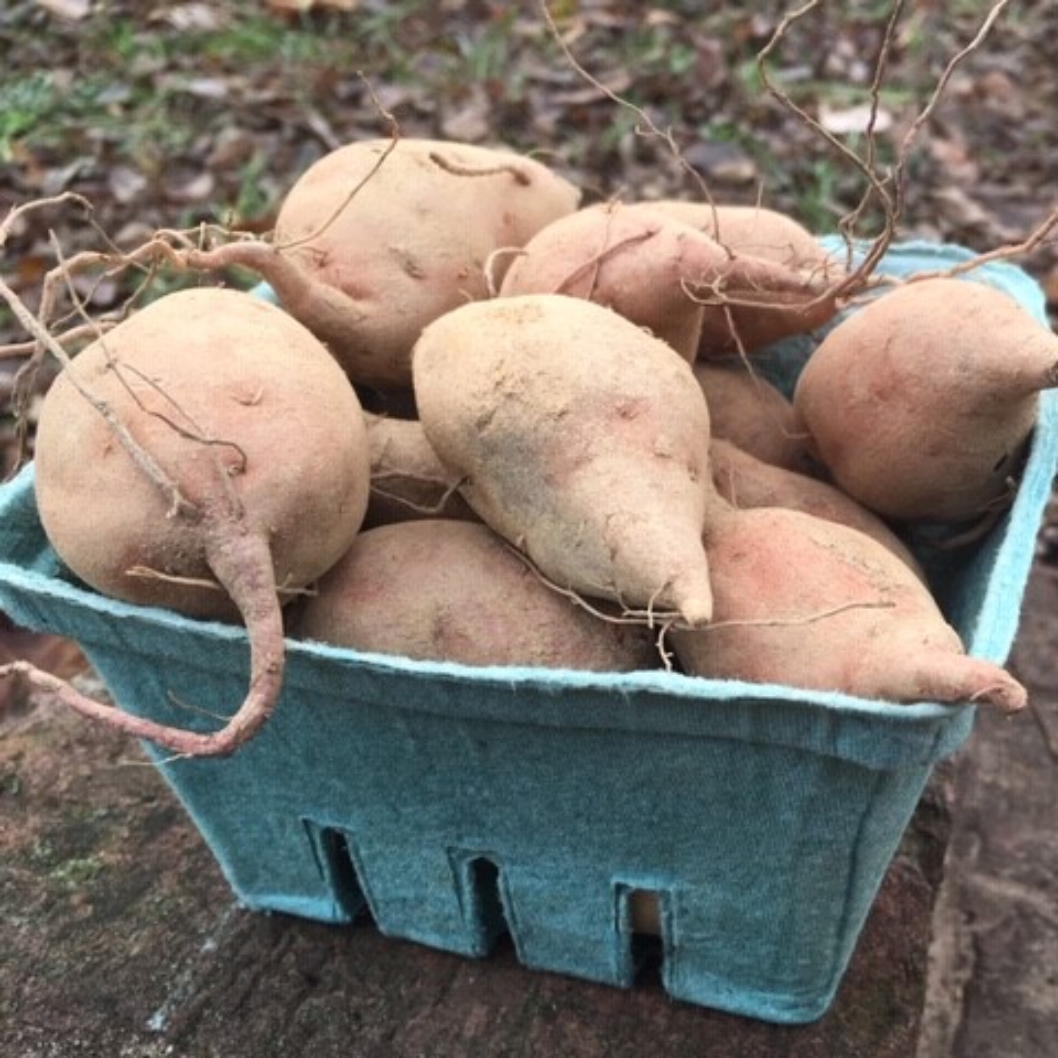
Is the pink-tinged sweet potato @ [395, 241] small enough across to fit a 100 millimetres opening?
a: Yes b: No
a
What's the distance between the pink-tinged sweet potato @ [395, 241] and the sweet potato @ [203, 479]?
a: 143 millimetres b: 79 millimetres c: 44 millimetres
b
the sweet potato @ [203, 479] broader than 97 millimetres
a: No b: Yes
a
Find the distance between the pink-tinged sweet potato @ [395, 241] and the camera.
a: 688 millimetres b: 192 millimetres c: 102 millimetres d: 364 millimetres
d
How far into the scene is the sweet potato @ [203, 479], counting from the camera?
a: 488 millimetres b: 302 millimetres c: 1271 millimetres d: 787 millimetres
b
